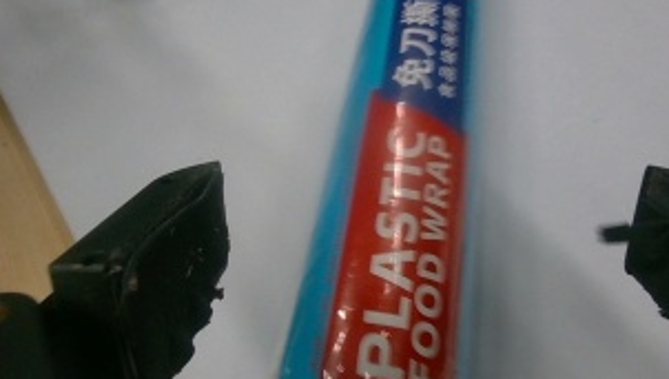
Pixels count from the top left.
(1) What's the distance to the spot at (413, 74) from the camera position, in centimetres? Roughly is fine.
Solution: 18 centimetres.
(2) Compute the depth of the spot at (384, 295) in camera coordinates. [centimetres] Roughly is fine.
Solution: 14 centimetres.
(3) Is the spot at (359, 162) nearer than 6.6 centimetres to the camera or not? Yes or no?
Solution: No.
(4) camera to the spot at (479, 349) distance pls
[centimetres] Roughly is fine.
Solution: 19 centimetres.
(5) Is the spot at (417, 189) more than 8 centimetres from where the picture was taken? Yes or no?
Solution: Yes.
